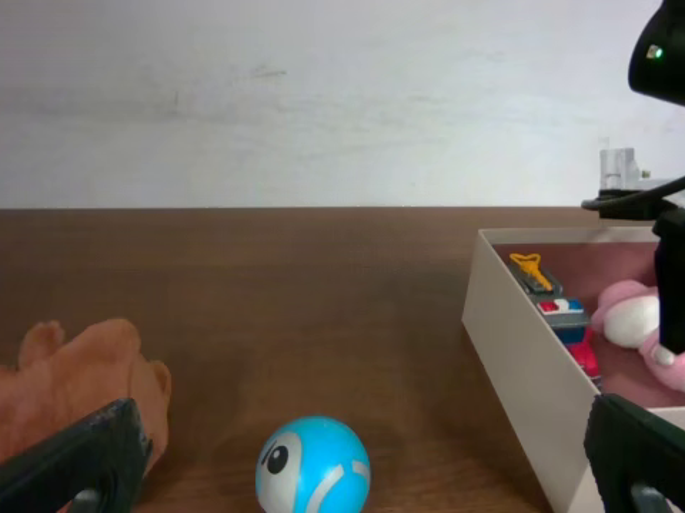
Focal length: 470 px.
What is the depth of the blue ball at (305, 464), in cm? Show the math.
Actual span ≈ 5.5 cm
Opposite edges: (257, 464), (368, 464)
Span in pixels = 368 - 257 = 111 px
Distance = focal length · actual span / span in pixels = 470 · 5.5 / 111 = 23.3 cm
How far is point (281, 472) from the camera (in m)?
0.219
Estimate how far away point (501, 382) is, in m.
0.334
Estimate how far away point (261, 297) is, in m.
0.433
